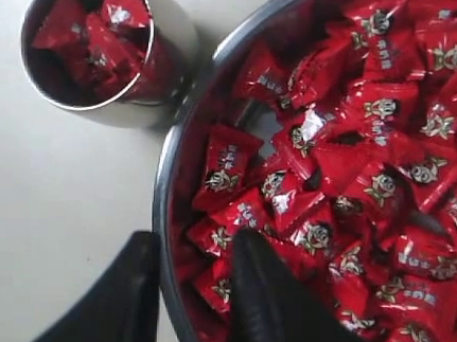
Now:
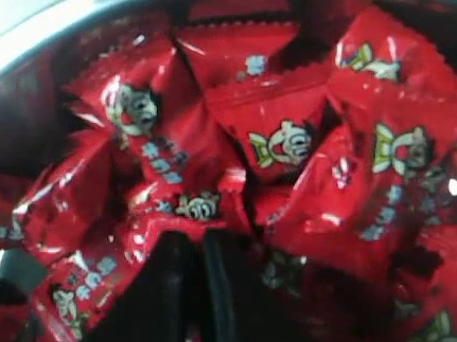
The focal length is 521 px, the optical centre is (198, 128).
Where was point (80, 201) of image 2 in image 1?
[328, 73]
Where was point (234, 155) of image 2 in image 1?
[421, 61]
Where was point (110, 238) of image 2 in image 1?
[334, 102]
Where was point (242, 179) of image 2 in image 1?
[422, 75]
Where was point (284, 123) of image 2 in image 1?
[456, 45]
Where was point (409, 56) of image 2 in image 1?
out of view
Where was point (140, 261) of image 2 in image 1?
on the gripper
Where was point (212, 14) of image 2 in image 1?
out of view
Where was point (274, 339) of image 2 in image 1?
on the gripper
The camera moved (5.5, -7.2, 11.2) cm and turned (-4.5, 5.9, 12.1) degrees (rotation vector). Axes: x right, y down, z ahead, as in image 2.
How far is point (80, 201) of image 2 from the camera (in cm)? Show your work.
Match in image 1: (328, 73)
Lens distortion: small
With the camera's turn undone = (328, 73) rotated by (4.5, -5.9, -12.1) degrees = (255, 12)
Disparity in y = 12 - 201 = -189 px
Pixels from centre = 12 - 128 = -116 px
Depth = (focal length × move down - pixels from centre × move ahead) / disparity = (521 × (-7.2) - (-116) × 11.2) / (-189) = (-3751.2 - (-1299.2)) / (-189) = -2452 / (-189) = 13.0 cm
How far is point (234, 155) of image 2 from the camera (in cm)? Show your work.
Match in image 1: (421, 61)
Lens distortion: small
With the camera's turn undone = (421, 61) rotated by (4.5, -5.9, -12.1) degrees = (341, -17)
Disparity in y = -17 - 155 = -172 px
Pixels from centre = -17 - 128 = -145 px
Depth = (focal length × move down - pixels from centre × move ahead) / disparity = (521 × (-7.2) - (-145) × 11.2) / (-172) = (-3751.2 - (-1624)) / (-172) = -2127.2 / (-172) = 12.4 cm
